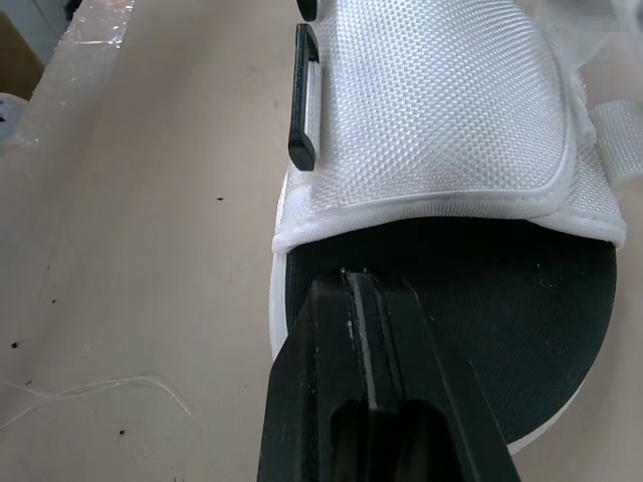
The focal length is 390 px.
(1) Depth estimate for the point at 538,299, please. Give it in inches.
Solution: 4.0 inches
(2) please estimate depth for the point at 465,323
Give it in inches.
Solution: 3.7 inches
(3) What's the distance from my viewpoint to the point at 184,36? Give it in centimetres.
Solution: 17.9 centimetres
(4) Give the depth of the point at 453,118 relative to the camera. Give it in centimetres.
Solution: 9.1 centimetres
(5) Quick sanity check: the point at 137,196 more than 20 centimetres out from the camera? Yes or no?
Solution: No
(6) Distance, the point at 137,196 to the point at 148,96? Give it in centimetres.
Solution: 5.0 centimetres
